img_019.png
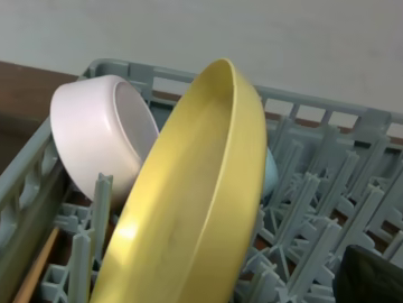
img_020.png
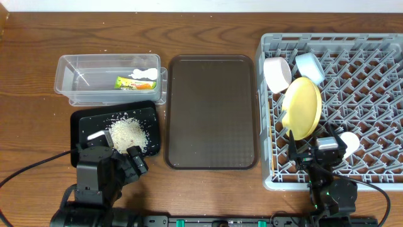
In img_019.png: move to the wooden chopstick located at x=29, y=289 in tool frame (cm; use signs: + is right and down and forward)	(-8.4, 12.0, 10.7)
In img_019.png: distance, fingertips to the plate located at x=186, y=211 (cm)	14.6
